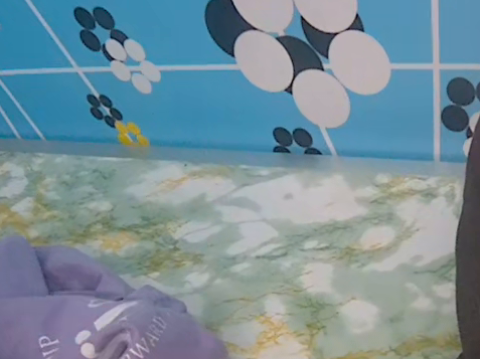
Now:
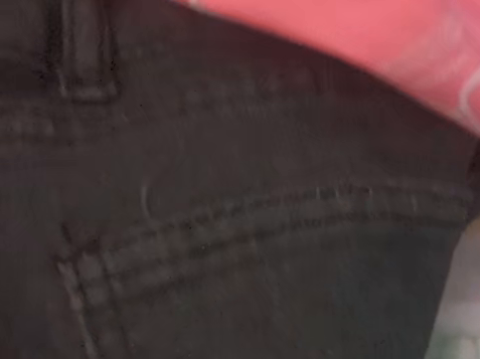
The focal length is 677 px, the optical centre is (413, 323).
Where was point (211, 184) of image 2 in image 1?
out of view
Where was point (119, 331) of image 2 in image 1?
out of view
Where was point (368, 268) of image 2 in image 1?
out of view
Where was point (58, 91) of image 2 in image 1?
out of view
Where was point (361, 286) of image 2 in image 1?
out of view
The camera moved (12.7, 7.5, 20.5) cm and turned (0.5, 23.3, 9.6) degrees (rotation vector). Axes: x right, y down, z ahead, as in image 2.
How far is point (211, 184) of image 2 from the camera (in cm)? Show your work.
Match in image 1: out of view, so can't triangulate
Depth ≈ 15.5 cm
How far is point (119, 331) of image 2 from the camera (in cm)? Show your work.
Match in image 1: out of view, so can't triangulate
Depth ≈ 14.1 cm
